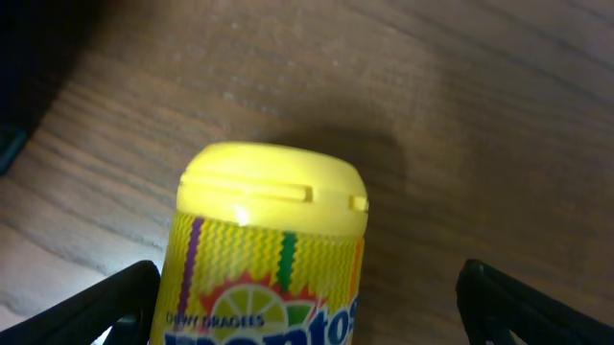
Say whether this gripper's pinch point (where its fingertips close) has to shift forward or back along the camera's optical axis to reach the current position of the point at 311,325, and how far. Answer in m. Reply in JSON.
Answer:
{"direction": "back", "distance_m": 0.025}

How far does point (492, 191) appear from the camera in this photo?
0.418 ft

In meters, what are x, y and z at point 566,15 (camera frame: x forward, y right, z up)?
(0.137, 0.116, 0.069)

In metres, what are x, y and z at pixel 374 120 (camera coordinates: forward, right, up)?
(0.131, 0.030, 0.021)

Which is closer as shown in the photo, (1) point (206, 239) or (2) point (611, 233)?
(1) point (206, 239)

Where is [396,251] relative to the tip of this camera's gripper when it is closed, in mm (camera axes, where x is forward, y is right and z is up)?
(30, 37, 3)

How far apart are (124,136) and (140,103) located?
0.052 feet

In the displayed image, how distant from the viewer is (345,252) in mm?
77

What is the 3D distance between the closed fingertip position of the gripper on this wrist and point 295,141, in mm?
59

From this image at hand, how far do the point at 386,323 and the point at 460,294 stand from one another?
4.0cm

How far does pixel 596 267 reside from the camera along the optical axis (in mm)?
124

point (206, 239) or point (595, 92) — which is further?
point (595, 92)

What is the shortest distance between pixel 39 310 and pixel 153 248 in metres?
0.05

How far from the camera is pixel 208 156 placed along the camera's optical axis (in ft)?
0.26

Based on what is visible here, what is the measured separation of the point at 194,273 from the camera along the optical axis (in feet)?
0.23

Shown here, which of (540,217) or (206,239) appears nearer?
(206,239)

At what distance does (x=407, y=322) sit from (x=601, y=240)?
0.09 meters

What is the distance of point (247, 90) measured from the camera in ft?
0.43

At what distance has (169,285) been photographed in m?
0.07

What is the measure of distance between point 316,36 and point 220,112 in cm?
5.3

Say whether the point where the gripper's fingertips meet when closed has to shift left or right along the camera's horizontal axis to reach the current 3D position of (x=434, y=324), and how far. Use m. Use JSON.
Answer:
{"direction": "right", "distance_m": 0.051}

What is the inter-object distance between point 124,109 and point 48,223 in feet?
0.18

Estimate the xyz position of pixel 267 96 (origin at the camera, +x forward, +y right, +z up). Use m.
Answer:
(0.132, -0.016, 0.032)

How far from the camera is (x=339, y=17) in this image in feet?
0.45

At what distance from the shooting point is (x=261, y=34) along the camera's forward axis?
13.5cm
